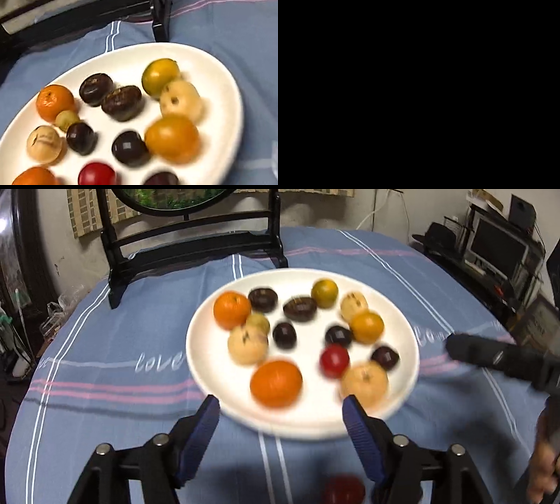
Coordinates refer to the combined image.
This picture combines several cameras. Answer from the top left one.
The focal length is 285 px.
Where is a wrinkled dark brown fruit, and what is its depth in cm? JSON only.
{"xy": [123, 102], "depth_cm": 27.4}
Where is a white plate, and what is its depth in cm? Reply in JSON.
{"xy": [231, 119], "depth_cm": 20.3}
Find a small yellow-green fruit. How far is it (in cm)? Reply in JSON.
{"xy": [66, 119], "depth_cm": 28.9}
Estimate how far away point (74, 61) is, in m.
0.419
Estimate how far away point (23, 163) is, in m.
0.298
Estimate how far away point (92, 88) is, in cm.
31.4
